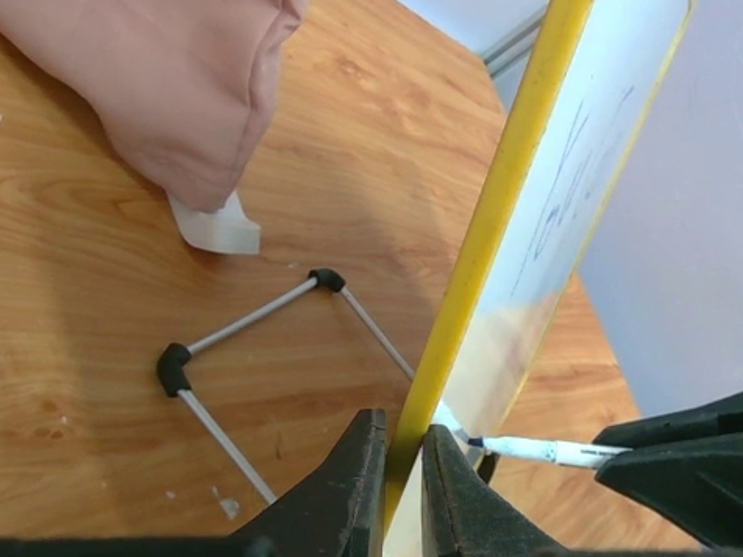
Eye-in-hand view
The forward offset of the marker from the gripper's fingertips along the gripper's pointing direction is 56 millimetres.
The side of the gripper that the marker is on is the right.
